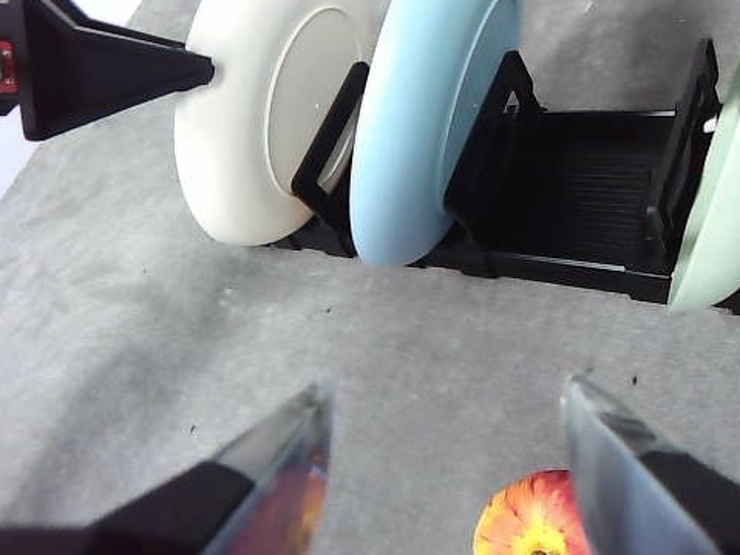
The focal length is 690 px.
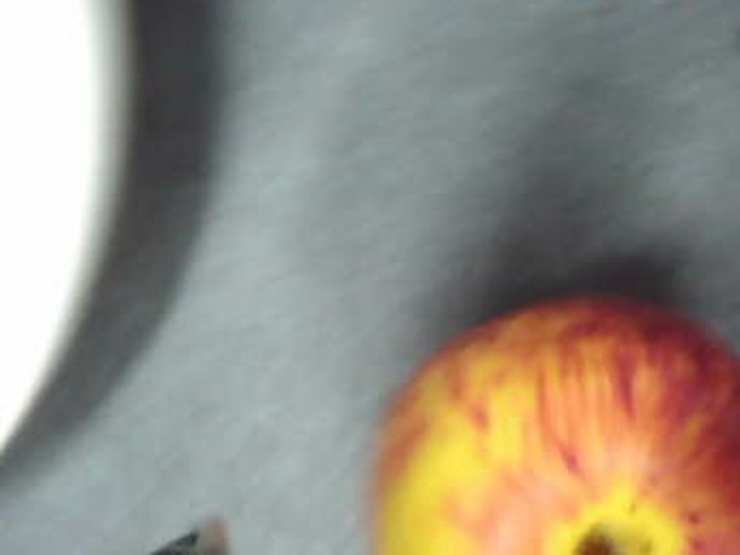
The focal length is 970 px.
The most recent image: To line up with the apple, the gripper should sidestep right.
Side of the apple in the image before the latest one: right.
